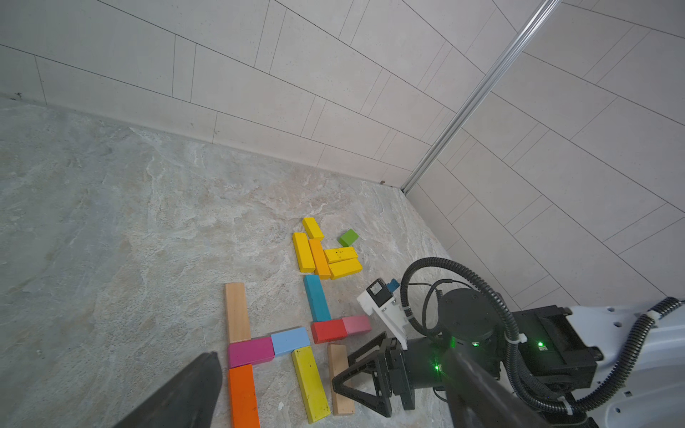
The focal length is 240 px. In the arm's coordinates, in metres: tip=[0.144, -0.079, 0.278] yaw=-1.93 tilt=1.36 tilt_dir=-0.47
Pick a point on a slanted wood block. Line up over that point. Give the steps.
Slanted wood block: pixel (236, 299)
Where the gripper would land: below the image
Gap right in the image ≈ -0.032 m
Gap up in the image ≈ 0.170 m
Image right, in the arm's axes = (cos(yaw), sin(yaw)) = (cos(-1.93), sin(-1.93)) = (-0.352, -0.936)
Image up, in the arm's axes = (-sin(yaw), cos(yaw)) = (0.936, -0.352)
Move = gap right × image right + gap up × image up = -0.032 × (-0.352, -0.936) + 0.170 × (0.936, -0.352) = (0.170, -0.030) m
Goal = tip + move = (0.144, -0.079) + (0.170, -0.030) = (0.314, -0.109) m
Length of the move = √(0.170² + (-0.030)²) = 0.173 m
Lined up before moving (within 0.02 m)? 0.173 ≥ 0.02, so no
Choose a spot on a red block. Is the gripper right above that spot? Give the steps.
Red block: pixel (326, 330)
Where the gripper would land: below the image
Gap right in the image ≈ 0.122 m
Gap up in the image ≈ 0.159 m
Image right, in the arm's axes = (cos(yaw), sin(yaw)) = (cos(-1.93), sin(-1.93)) = (-0.352, -0.936)
Image up, in the arm's axes = (-sin(yaw), cos(yaw)) = (0.936, -0.352)
Move = gap right × image right + gap up × image up = 0.122 × (-0.352, -0.936) + 0.159 × (0.936, -0.352) = (0.106, -0.170) m
Goal = tip + move = (0.144, -0.079) + (0.106, -0.170) = (0.250, -0.249) m
Length of the move = √(0.106² + (-0.170)²) = 0.200 m
Lined up (within 0.02 m)? 0.200 ≥ 0.02, so no
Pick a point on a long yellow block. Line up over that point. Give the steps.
Long yellow block: pixel (305, 260)
Where the gripper would land: below the image
Gap right in the image ≈ 0.070 m
Gap up in the image ≈ 0.282 m
Image right, in the arm's axes = (cos(yaw), sin(yaw)) = (cos(-1.93), sin(-1.93)) = (-0.352, -0.936)
Image up, in the arm's axes = (-sin(yaw), cos(yaw)) = (0.936, -0.352)
Move = gap right × image right + gap up × image up = 0.070 × (-0.352, -0.936) + 0.282 × (0.936, -0.352) = (0.239, -0.165) m
Goal = tip + move = (0.144, -0.079) + (0.239, -0.165) = (0.383, -0.244) m
Length of the move = √(0.239² + (-0.165)²) = 0.290 m
Lined up before moving (within 0.02 m)? 0.290 ≥ 0.02, so no
